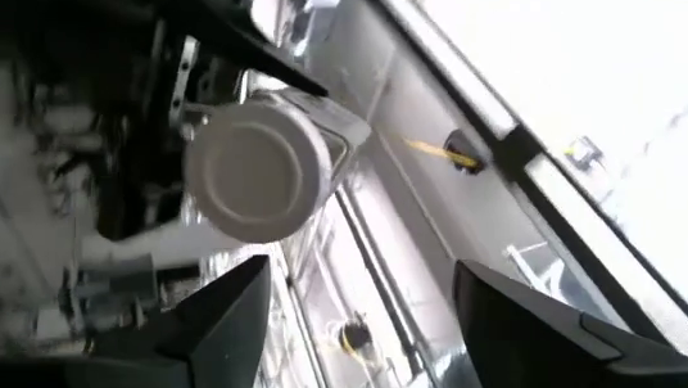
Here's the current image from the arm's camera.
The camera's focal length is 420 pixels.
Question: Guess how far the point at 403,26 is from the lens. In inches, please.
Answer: 76.2 inches

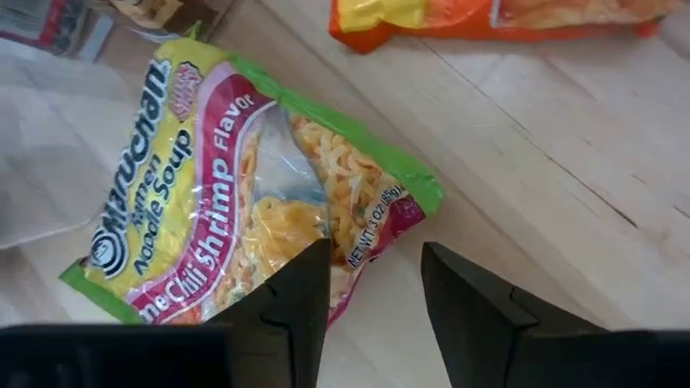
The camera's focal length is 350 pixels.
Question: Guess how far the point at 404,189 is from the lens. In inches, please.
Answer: 4.1 inches

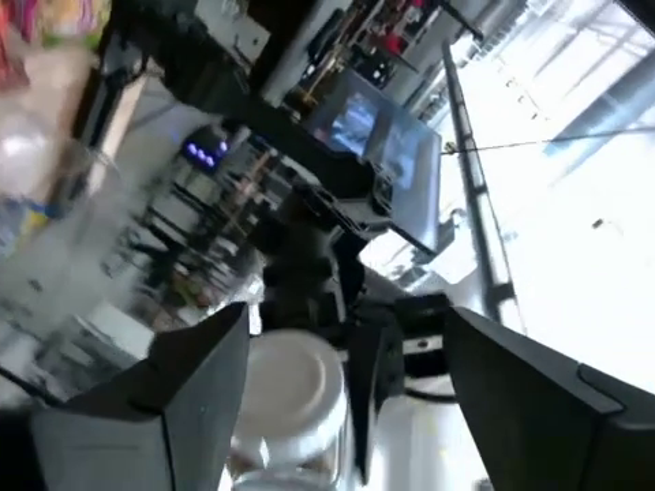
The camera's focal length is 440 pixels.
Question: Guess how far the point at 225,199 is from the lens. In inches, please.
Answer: 221.5 inches

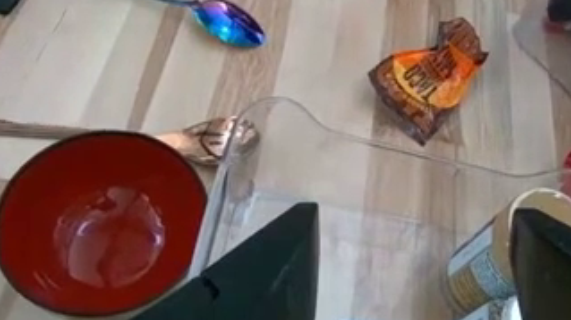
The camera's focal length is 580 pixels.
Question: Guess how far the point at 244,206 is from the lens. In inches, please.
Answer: 17.3 inches

